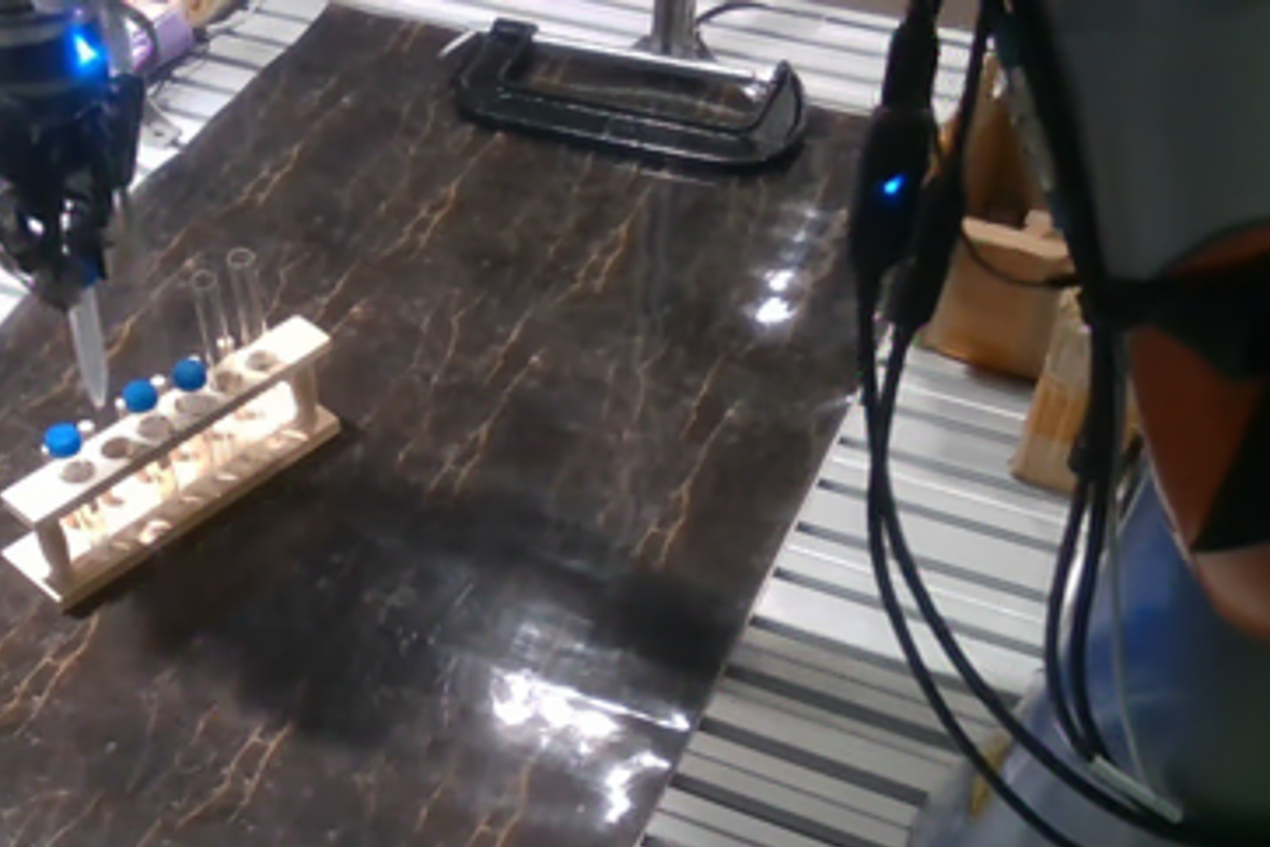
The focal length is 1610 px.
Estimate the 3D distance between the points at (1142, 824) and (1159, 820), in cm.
0.7
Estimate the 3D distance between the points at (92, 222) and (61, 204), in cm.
4.8
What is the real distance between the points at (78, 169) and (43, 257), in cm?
4.8
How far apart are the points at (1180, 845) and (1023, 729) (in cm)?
8.3
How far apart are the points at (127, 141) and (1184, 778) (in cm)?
59.9
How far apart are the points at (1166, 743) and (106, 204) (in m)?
0.584
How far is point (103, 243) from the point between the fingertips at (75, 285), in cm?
3.0
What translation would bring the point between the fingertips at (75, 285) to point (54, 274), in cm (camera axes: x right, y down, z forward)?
-0.4, 0.1, -3.3
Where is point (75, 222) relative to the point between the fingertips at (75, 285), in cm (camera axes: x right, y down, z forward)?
0.3, -3.1, -1.5
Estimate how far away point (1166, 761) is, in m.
0.655
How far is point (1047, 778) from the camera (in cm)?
69.7
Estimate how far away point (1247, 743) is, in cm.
64.5
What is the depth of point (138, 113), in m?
0.850
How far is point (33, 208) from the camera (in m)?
0.824
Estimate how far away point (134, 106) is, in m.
0.845
